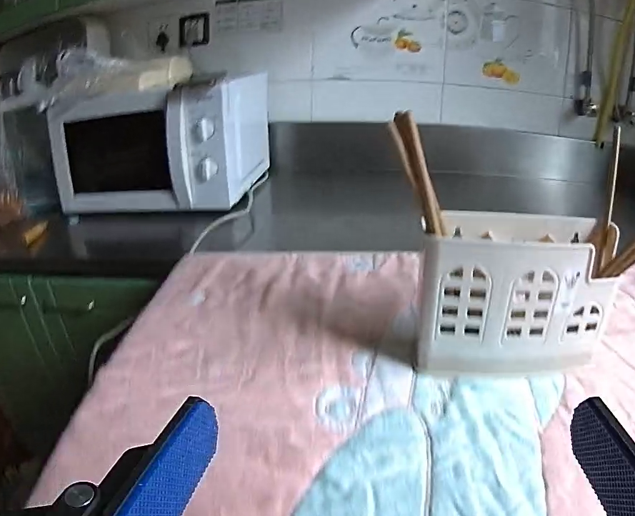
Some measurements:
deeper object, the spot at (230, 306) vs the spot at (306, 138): spot at (306, 138)
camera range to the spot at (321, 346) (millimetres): 445
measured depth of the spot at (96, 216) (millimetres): 880
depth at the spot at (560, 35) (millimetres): 900
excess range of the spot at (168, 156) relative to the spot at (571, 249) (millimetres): 462
